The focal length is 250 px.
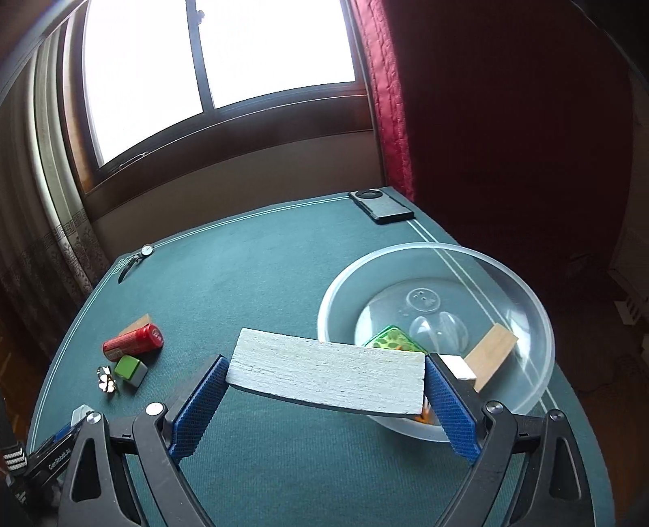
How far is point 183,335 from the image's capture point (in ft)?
0.871

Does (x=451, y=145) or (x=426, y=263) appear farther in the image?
(x=451, y=145)

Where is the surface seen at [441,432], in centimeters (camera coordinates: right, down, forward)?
(7.2, 9.1, 12.4)

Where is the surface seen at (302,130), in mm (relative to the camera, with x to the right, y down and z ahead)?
(-64, -419, 582)

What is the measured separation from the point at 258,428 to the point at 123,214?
2.772 feet

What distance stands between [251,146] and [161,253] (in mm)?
369

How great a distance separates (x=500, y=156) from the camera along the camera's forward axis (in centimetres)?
40.9

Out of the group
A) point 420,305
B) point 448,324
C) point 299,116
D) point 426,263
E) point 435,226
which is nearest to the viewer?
point 448,324

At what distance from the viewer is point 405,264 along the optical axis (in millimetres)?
288

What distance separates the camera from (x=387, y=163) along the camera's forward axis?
1.814ft

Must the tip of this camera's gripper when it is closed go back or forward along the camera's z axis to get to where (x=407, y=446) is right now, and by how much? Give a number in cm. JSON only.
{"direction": "forward", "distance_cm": 2.1}

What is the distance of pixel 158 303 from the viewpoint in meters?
0.324

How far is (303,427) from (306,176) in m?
0.642

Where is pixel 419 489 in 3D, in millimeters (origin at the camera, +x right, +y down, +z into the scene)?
(65, 142, 122)

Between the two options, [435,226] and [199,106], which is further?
[199,106]

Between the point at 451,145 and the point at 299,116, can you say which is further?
the point at 299,116

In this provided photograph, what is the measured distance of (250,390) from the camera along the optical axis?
10.1cm

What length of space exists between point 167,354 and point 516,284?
40.4 centimetres

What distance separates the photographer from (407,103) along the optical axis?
35.6 cm

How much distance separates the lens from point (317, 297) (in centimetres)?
28.6

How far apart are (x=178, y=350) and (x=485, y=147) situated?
65.3 centimetres

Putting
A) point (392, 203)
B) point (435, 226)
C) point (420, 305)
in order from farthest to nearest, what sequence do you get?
point (392, 203)
point (435, 226)
point (420, 305)

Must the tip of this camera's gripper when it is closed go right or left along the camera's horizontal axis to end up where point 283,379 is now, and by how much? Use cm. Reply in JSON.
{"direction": "left", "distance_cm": 2.0}

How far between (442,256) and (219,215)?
63.8 centimetres

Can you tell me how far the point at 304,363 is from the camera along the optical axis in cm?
10.5

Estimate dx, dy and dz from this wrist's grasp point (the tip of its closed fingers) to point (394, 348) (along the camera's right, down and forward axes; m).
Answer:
(0.055, 0.015, 0.068)

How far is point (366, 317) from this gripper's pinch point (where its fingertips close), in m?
0.130
